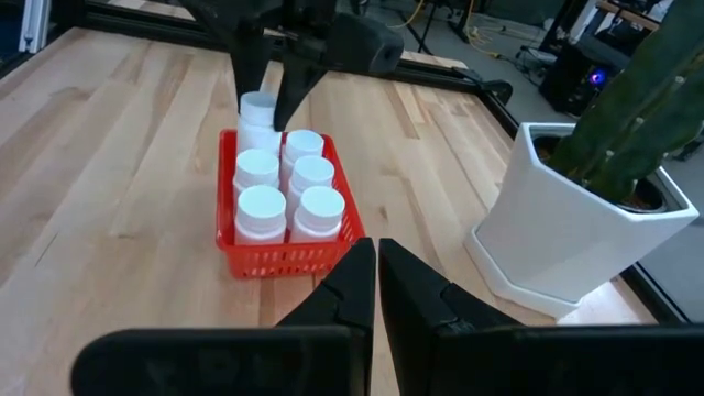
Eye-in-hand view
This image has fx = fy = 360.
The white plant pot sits 296mm from the camera.
